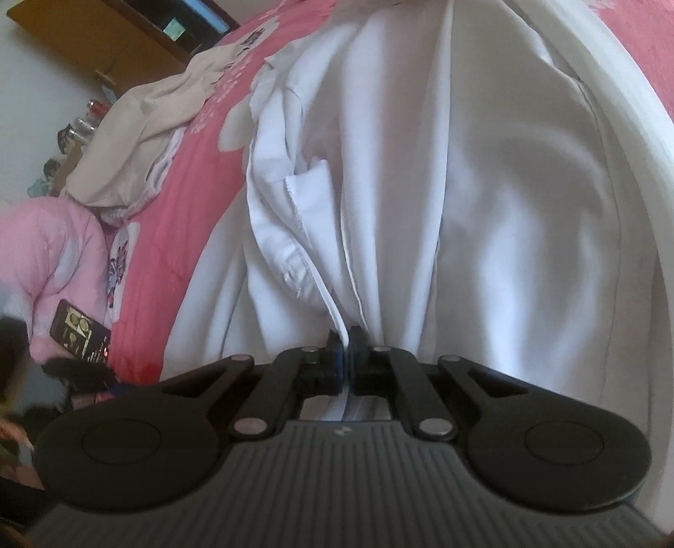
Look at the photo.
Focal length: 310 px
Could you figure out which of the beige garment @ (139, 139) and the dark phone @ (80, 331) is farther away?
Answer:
The beige garment.
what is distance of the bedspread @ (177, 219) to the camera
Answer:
335 millimetres.
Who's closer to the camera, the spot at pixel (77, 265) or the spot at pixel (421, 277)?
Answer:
The spot at pixel (421, 277).
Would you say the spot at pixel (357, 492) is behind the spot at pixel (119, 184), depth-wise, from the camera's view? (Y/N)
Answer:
N.
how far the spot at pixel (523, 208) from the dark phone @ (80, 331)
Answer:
587 millimetres.
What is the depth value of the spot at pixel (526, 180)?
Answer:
117 millimetres.
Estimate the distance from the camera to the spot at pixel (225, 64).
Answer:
547 millimetres.
